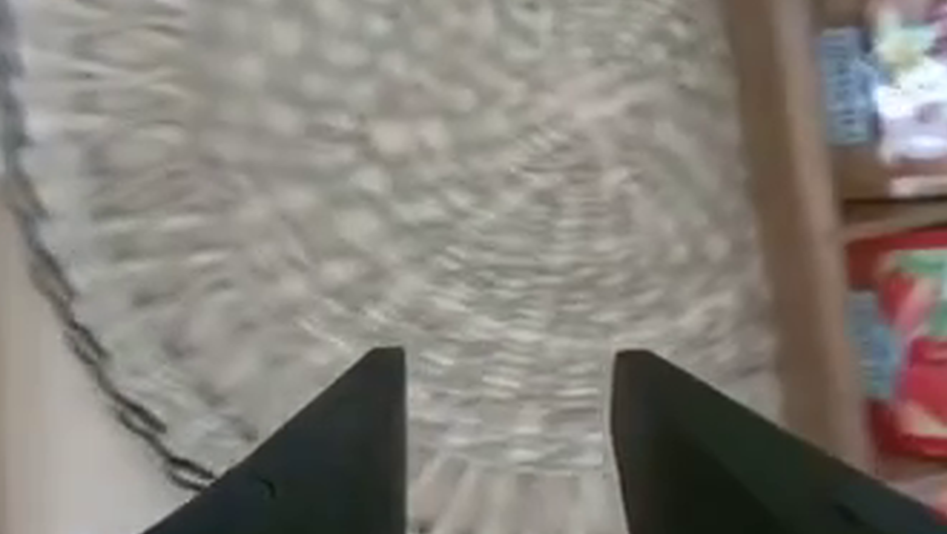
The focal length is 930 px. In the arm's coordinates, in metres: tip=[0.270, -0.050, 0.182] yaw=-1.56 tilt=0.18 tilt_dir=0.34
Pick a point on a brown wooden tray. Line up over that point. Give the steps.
Brown wooden tray: at (784, 130)
Where the gripper would land: (493, 169)
Error right in the image ≈ 0.078 m
Error up in the image ≈ 0.016 m
Image right, in the arm's axes = (cos(yaw), sin(yaw)) = (cos(-1.56), sin(-1.56)) = (0.011, -1.000)
Image up, in the arm's axes = (-sin(yaw), cos(yaw)) = (1.000, 0.011)
Move = error right × image right + error up × image up = 0.078 × (0.011, -1.000) + 0.016 × (1.000, 0.011) = (0.017, -0.078) m
Target = tip + move = (0.270, -0.050) + (0.017, -0.078) = (0.287, -0.128) m
Length of the move = √(0.017² + (-0.078)²) = 0.080 m
Lined up before moving (within 0.02 m)? 0.080 ≥ 0.02, so no
